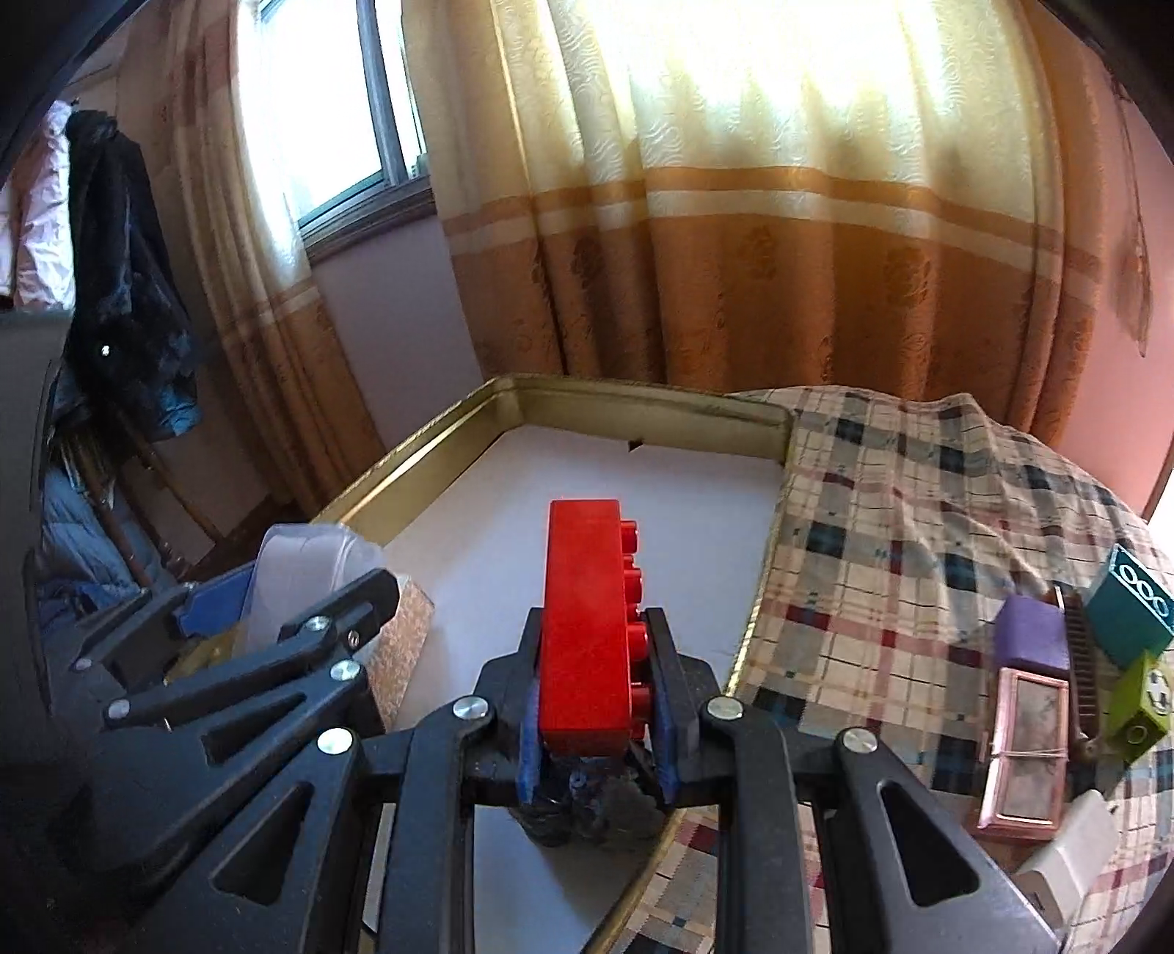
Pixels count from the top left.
Answer farther or closer: relative to the camera, which way must the patterned box at (404, 646) move to reach the long red toy brick at (587, 616)? Closer.
To get to the patterned box at (404, 646), must the plaid cloth at (895, 528) move right or left in the picture? Left.
The plaid cloth at (895, 528) stays put while the long red toy brick at (587, 616) is moved to it. Is that move closer to the camera or farther from the camera? Farther.
in this photo, which way does the long red toy brick at (587, 616) have to slide to end up at the plaid cloth at (895, 528): right or left? Right.
